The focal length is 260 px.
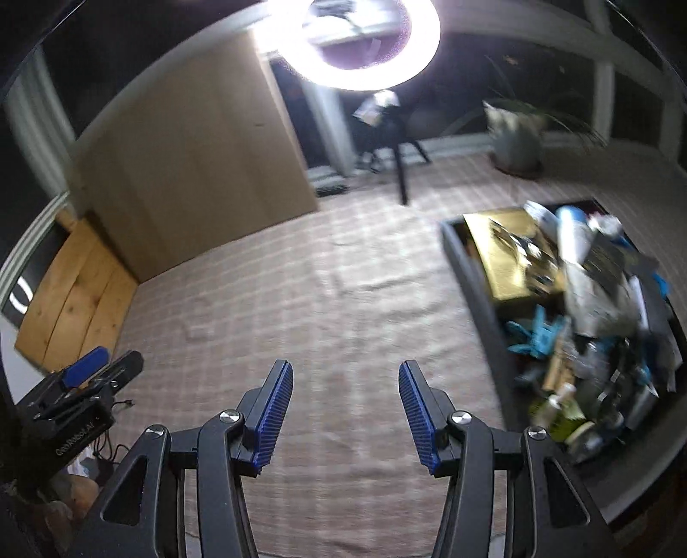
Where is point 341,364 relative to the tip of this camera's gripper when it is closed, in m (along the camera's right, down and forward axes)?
(-0.005, 0.042, 0.177)

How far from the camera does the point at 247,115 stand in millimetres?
374

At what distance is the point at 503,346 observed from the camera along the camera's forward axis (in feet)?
0.70

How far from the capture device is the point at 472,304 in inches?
11.22

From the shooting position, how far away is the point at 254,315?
1.286ft

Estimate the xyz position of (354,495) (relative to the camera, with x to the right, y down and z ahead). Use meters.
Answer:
(0.010, 0.198, 0.213)

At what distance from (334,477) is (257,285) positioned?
0.32 m

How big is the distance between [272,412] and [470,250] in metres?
0.30

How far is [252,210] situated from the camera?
1.642ft

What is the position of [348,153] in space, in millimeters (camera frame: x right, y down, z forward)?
(10, -323, 534)

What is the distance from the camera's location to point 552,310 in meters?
0.21

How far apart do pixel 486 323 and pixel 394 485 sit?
0.19 m

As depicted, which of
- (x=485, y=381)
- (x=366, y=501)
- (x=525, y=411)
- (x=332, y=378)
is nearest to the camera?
(x=525, y=411)

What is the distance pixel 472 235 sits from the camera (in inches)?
10.92

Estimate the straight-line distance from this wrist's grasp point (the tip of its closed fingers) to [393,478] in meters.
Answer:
0.17

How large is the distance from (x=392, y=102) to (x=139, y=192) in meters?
0.56

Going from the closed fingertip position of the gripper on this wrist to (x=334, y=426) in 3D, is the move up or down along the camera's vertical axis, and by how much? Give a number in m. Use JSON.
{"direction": "down", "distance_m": 0.103}

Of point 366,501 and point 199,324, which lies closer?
point 366,501

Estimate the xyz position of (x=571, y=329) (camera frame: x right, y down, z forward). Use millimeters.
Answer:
(202, 28, 171)

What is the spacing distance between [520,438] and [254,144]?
0.53 m

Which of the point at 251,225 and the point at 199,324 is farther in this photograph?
the point at 251,225

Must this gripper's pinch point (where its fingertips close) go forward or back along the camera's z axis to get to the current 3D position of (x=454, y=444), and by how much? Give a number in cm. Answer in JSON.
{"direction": "back", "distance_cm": 6.2}

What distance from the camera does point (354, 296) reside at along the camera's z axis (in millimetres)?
361

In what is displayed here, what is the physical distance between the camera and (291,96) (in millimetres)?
430

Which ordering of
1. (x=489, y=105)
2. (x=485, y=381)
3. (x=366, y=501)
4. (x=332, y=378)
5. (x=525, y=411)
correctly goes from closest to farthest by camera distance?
(x=525, y=411), (x=366, y=501), (x=485, y=381), (x=332, y=378), (x=489, y=105)

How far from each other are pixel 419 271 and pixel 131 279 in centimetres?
74.7

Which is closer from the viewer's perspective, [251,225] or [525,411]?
[525,411]
